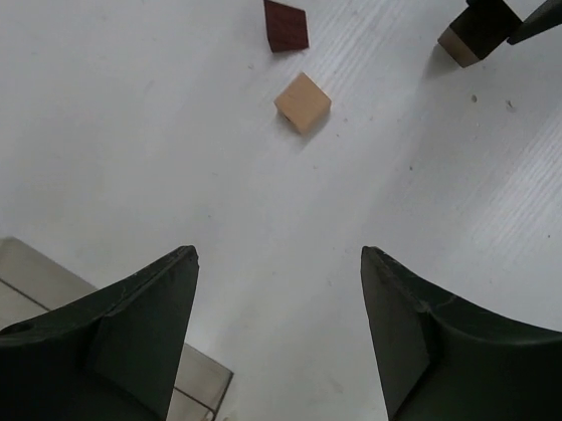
If a card slides sideways across the lens and the dark brown block at [488, 21] is still visible after the tan cube at [303, 101] is hidden, which side did the card come from, right or left?
a) left
b) right
a

Tap the dark brown block at [488, 21] on its side nearest the tan cube at [303, 101]. Does it scoot right or left as the camera sees it?
a) left
b) right
b

